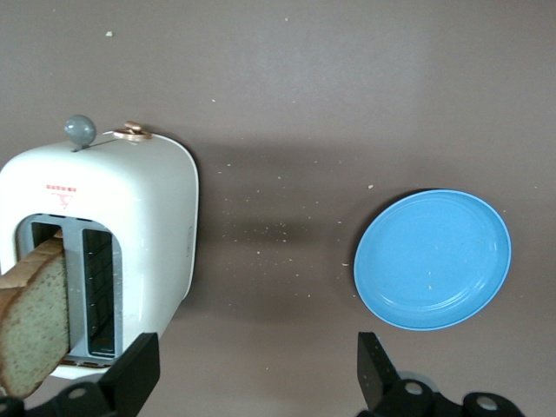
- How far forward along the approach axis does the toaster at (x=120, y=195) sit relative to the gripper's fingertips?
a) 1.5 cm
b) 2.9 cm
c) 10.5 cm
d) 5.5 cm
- c
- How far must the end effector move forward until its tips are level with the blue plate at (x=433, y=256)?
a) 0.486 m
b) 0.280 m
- b
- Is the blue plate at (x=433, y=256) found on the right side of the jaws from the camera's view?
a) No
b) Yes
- b
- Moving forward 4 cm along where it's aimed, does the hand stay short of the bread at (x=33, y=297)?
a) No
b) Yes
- b
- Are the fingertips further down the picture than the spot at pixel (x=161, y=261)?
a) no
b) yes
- b
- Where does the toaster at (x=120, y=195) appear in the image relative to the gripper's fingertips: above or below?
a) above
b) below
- a
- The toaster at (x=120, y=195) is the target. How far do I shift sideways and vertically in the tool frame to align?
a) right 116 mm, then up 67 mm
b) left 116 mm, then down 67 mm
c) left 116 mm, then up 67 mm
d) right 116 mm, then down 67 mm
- c
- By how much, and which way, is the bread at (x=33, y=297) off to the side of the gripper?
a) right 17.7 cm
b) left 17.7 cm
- b
